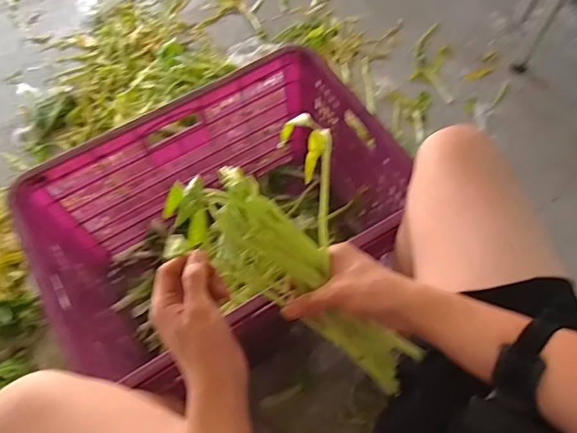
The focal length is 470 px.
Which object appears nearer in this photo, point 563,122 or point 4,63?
point 563,122

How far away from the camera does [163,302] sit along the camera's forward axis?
0.467 meters

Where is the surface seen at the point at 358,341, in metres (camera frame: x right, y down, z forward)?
(0.077, 0.139, 0.524)

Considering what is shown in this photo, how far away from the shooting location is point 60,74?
4.690ft

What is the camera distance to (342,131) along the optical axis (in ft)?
3.112

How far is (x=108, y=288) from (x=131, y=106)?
45.8cm

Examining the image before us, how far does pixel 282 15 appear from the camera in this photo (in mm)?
1520

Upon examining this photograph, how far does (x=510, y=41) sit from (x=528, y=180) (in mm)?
493

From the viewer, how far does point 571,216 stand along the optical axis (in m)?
1.152

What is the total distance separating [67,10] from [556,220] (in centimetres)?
159.4

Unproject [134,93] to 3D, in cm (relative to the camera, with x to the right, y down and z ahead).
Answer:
(-39.3, -31.4, 121.7)

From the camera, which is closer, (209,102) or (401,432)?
(401,432)

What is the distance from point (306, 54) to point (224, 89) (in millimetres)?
166

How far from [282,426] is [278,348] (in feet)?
0.497

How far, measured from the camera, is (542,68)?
55.72 inches

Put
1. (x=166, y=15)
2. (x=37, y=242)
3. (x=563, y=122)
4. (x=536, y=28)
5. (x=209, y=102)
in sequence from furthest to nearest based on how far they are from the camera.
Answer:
(x=166, y=15)
(x=536, y=28)
(x=563, y=122)
(x=209, y=102)
(x=37, y=242)

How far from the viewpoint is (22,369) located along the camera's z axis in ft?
3.336

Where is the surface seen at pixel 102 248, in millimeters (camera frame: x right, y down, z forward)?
(-420, 72, 1079)

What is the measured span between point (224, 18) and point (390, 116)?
0.638 m

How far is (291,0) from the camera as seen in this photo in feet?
5.041

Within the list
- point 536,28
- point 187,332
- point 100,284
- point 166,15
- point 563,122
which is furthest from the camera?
point 166,15

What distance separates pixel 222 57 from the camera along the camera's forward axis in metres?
1.394

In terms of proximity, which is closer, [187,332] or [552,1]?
[187,332]
